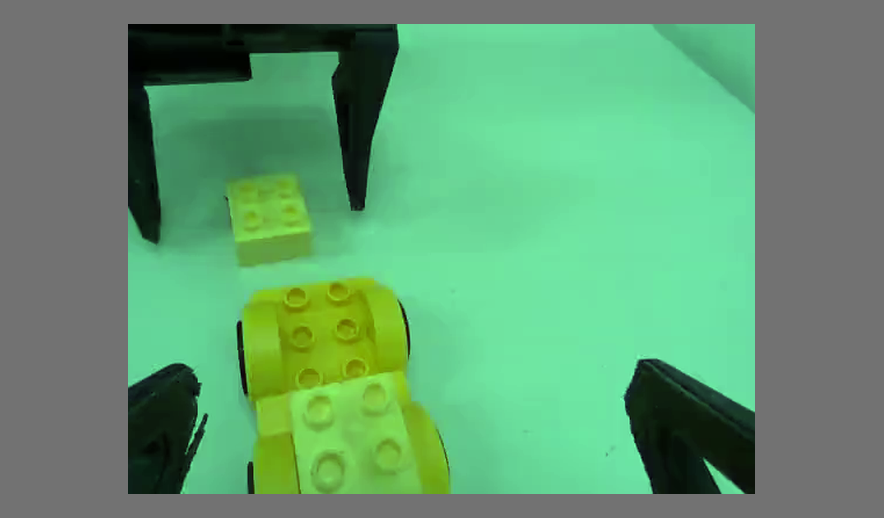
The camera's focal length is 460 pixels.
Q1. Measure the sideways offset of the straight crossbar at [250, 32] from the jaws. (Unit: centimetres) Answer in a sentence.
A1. Compared with the fingertips, the straight crossbar at [250, 32] sits off to the side by 6 cm to the left.

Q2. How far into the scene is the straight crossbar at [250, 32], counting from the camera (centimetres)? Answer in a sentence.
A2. In this image, the depth of the straight crossbar at [250, 32] is roughly 17 cm.

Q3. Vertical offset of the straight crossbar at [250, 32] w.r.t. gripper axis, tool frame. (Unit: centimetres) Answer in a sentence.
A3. In end-effector coordinates, the vertical delta from the gripper's pointing axis to the straight crossbar at [250, 32] is 6 cm up.

